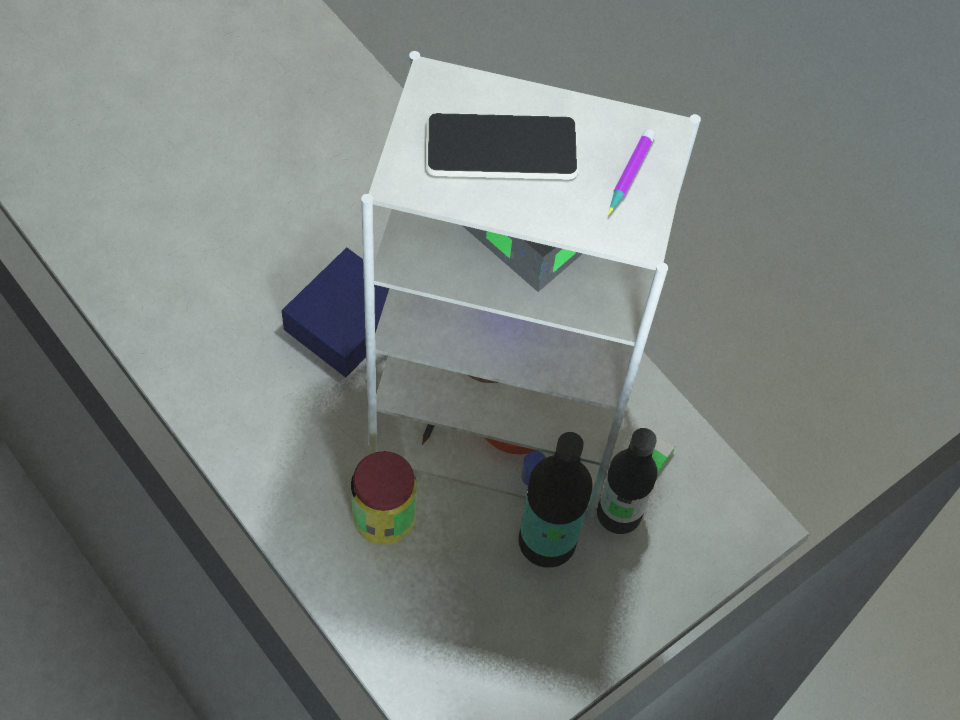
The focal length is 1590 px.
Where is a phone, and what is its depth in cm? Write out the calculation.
Location: (502, 146)
Edges: (426, 144), (577, 147)
Apparent size = √((577 − 426)² + (147 − 144)²) = 151 px
Actual size ≈ 15.0 cm
Depth = focal length × actual size / apparent size = 1590 × 15.0 / 151 = 157.9 cm
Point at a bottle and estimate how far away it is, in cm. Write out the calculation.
Location: (629, 484)
Edges: (607, 473), (652, 488)
Apparent size = √((652 − 607)² + (488 − 473)²) = 47 px
Actual size ≈ 5.8 cm
Depth = focal length × actual size / apparent size = 1590 × 5.8 / 47 = 196.2 cm
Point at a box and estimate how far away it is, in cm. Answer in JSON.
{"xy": [334, 313], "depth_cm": 215.0}
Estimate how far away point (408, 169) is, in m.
1.574
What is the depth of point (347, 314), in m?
2.150
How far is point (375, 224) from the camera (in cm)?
228.5
